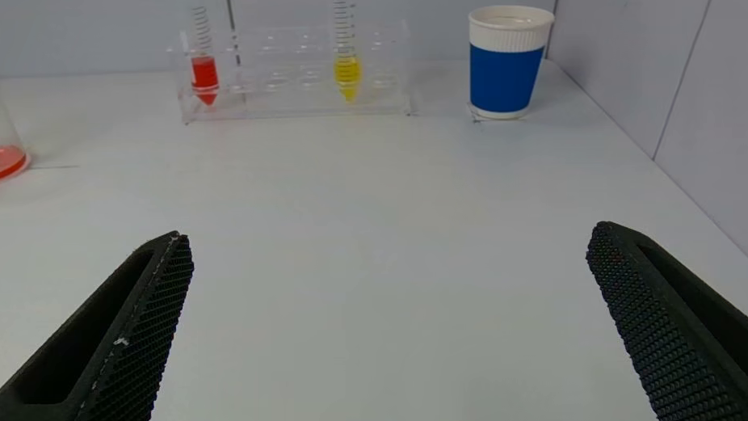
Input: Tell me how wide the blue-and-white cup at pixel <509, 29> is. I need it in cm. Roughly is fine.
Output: 6
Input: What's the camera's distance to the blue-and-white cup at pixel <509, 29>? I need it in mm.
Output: 459
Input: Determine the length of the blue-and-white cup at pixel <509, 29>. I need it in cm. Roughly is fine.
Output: 11
